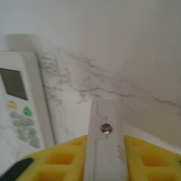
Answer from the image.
You're looking through the wrist camera. How would you move to aim straight at the white remote control at (x=22, y=95)?
A. right by 76 millimetres; up by 4 millimetres
B. left by 76 millimetres; up by 4 millimetres
B.
What forward advance puts the fingertips level with the white remote control at (x=22, y=95)?
A. 50 millimetres
B. 87 millimetres
A.
